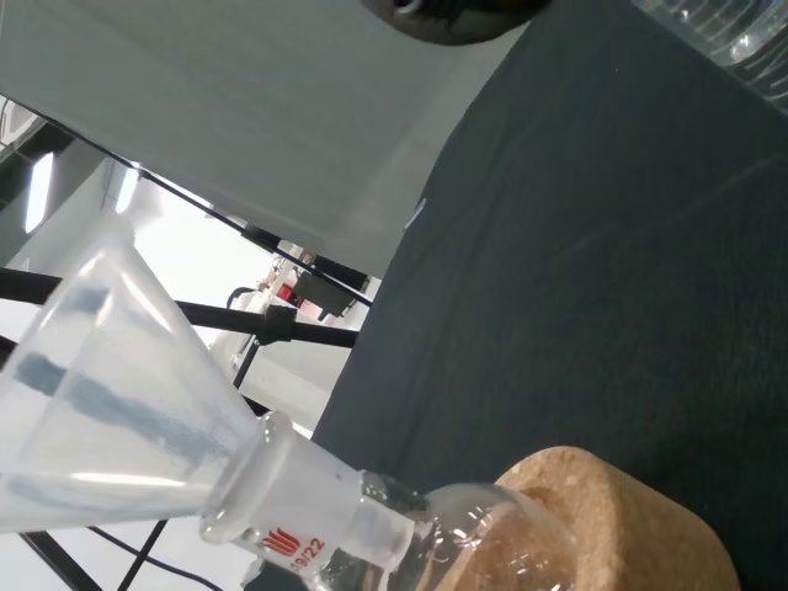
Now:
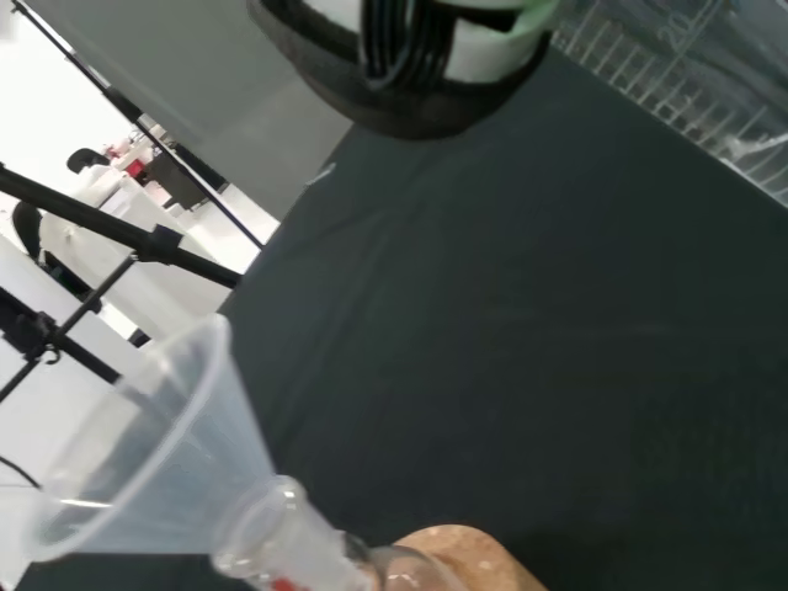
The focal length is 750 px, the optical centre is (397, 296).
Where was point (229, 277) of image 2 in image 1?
[348, 337]
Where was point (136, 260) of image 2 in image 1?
[258, 345]
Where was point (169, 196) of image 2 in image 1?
[320, 309]
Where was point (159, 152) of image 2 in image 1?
[302, 271]
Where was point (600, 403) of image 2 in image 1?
[705, 274]
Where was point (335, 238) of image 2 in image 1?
[430, 258]
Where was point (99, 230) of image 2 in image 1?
[223, 326]
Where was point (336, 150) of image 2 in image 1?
[425, 187]
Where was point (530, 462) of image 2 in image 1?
[638, 373]
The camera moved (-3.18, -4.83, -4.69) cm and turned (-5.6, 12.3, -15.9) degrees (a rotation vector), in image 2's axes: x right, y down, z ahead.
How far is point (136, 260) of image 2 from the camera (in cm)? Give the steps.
Match in image 1: (258, 345)
Lens distortion: small
Corrected for the turn = (258, 345) rotated by (5.6, -12.3, 15.9) degrees = (85, 207)
Parallax in y = 207 - 260 = -53 px
Pixels from centre = 207 - 296 = -89 px
Depth = (focal length * move down - pixels from centre * move ahead) / parallax = (750 * (-4.83) - (-89) * (-4.69)) / (-53) = (-3622.5 - 417.41) / (-53) = -4039.91 / (-53) = 76.2 cm
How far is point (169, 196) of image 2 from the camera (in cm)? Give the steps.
Match in image 1: (320, 309)
Lens distortion: small
Corrected for the turn = (320, 309) rotated by (5.6, -12.3, 15.9) degrees = (162, 189)
Parallax in x = 162 - 169 = -7 px, too small to triangulate
Depth by eye: about 542.8 cm
